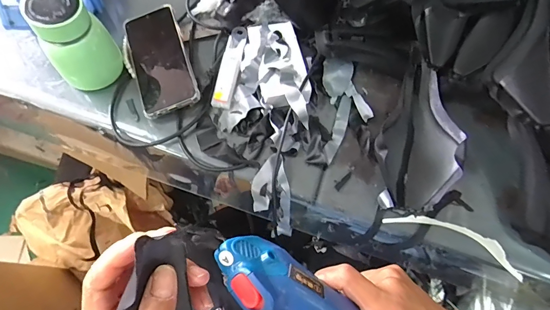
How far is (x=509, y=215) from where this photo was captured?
44.8 centimetres

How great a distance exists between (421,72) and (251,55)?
246 mm

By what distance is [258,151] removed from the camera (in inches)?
17.94

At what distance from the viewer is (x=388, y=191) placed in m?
0.43

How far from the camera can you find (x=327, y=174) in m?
0.46

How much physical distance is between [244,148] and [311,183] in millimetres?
100

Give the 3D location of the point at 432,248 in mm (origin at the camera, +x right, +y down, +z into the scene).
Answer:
(200, 119, 442)

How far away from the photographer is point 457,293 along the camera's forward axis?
100.7 cm

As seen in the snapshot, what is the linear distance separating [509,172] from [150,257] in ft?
1.50

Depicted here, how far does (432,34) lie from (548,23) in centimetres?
13.0

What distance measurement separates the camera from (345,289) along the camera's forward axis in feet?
0.83

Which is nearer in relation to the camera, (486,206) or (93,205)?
(486,206)

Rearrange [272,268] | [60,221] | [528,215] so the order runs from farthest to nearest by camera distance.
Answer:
[60,221]
[528,215]
[272,268]

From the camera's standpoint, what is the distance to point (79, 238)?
3.330 feet

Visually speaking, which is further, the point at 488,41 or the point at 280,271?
the point at 488,41

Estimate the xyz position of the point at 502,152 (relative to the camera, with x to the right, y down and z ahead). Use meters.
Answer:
(0.301, -0.004, 0.460)

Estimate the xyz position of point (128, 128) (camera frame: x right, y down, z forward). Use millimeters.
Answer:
(-196, -36, 466)

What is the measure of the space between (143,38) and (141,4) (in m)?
0.18

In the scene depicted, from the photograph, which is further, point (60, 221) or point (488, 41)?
point (60, 221)

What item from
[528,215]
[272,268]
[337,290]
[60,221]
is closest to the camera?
[272,268]

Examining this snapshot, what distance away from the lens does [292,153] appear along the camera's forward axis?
45.8 cm

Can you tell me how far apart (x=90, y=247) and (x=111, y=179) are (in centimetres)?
26.1

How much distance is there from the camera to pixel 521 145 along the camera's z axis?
439mm
